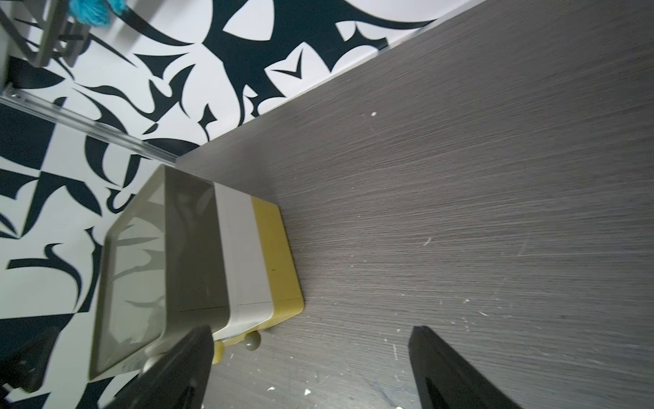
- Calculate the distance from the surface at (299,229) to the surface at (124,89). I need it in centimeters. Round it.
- 54 cm.
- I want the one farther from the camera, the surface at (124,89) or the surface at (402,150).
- The surface at (124,89).
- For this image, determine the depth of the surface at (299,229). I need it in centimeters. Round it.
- 42 cm.
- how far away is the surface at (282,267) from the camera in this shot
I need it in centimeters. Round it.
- 38 cm.
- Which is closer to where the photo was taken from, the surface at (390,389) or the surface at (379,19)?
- The surface at (390,389).
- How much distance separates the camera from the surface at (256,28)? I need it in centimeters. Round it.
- 40 cm.
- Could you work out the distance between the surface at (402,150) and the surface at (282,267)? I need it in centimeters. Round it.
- 26 cm.
